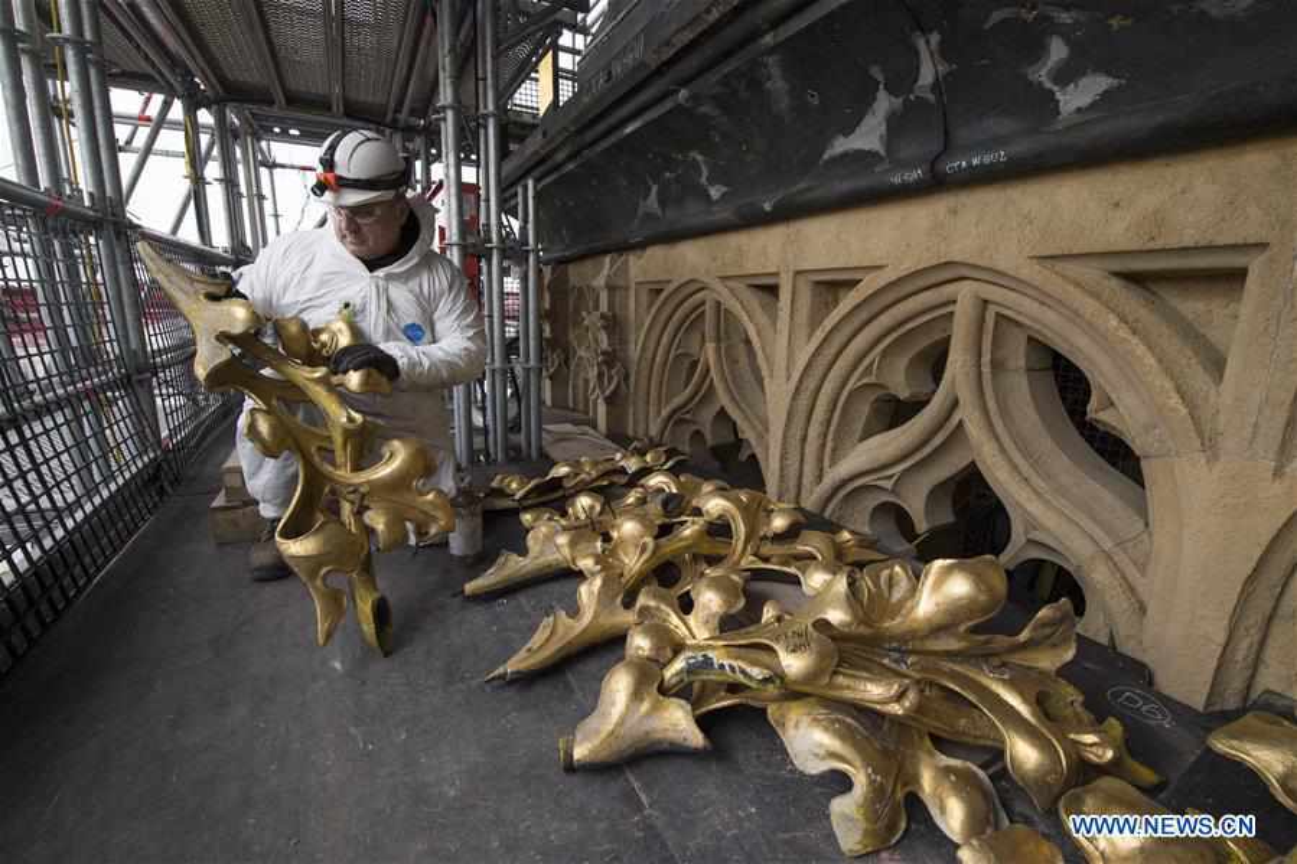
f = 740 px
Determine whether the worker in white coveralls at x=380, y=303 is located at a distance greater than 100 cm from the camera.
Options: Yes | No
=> Yes
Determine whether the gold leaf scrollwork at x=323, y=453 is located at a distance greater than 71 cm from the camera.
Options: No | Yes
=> Yes
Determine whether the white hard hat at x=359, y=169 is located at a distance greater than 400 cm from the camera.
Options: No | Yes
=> No
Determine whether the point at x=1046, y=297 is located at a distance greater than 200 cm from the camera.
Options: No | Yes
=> No
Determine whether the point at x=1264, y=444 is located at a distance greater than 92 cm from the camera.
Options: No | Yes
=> Yes
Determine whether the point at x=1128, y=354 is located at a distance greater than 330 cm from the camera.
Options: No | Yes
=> No
